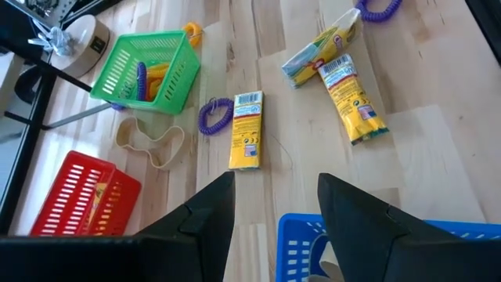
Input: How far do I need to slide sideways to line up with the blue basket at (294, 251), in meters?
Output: 0.023m to the right
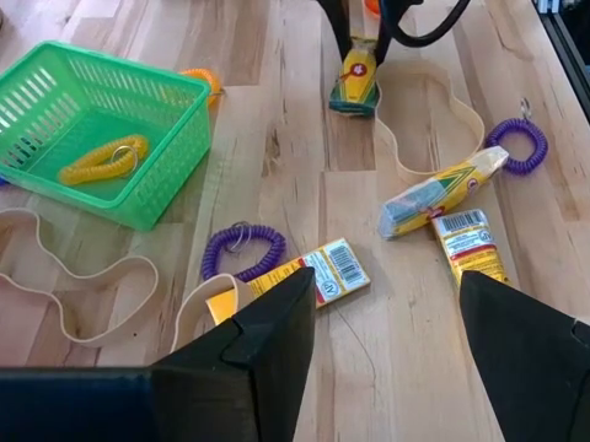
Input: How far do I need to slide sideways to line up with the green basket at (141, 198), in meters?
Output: 0.145m to the left
